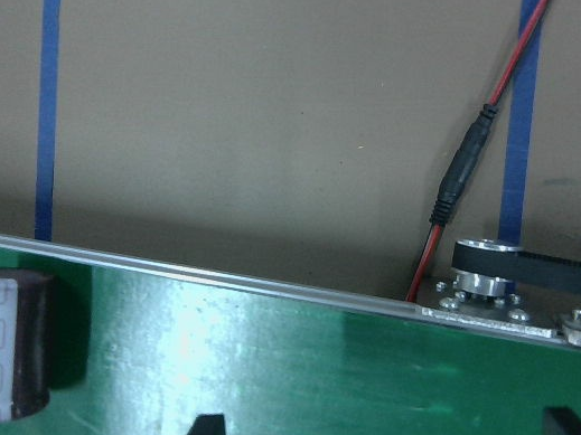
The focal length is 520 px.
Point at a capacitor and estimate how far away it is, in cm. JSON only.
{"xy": [9, 348], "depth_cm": 19.5}
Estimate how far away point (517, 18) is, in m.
0.236
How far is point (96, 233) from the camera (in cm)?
27.5
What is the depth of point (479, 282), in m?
0.206
